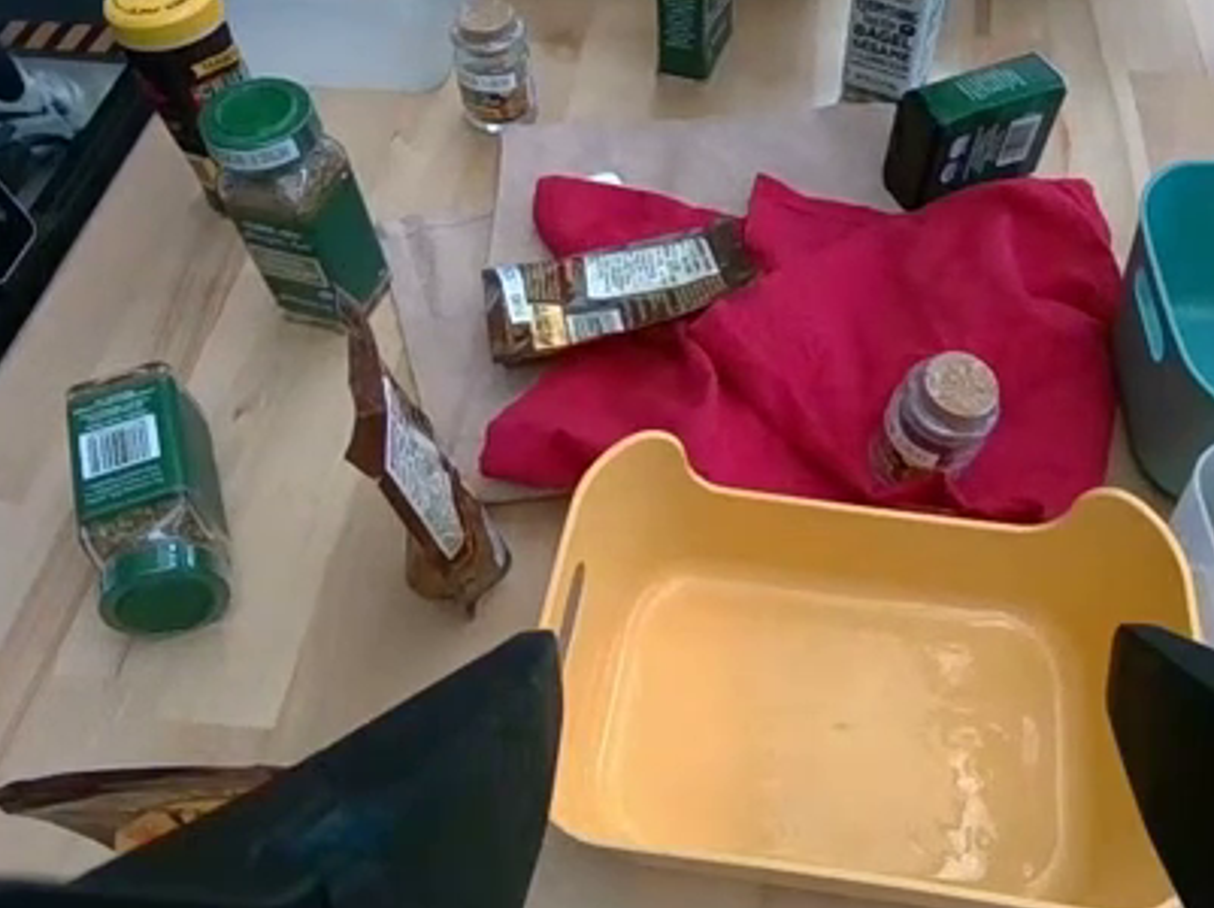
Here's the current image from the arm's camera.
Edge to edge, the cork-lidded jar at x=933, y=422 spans 4.1 centimeters.
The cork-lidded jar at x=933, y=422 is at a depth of 38.5 centimeters.
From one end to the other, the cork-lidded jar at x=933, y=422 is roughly 5.8 centimeters.
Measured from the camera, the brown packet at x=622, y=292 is 45.0 centimeters away.
